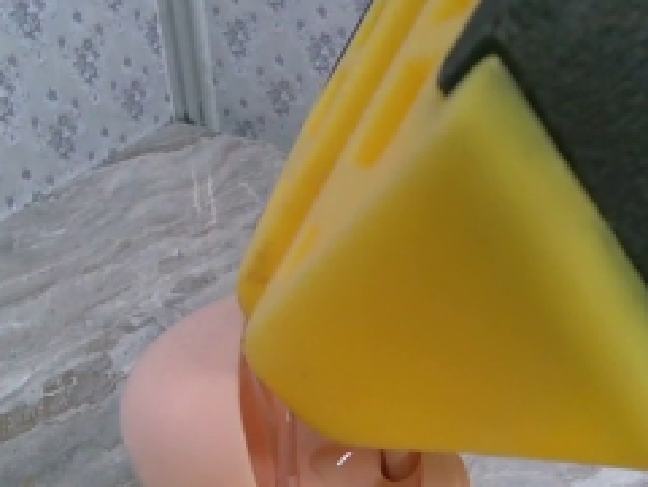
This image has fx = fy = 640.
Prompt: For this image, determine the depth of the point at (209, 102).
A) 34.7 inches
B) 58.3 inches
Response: A

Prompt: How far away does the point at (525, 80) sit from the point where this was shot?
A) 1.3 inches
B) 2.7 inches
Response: A

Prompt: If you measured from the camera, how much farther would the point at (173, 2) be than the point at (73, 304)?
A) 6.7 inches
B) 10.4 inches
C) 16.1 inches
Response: B

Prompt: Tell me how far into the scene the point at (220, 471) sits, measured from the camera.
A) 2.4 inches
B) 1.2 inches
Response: A

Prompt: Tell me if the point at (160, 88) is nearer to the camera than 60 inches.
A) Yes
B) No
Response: A

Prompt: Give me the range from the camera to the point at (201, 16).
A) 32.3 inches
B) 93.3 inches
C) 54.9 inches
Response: A

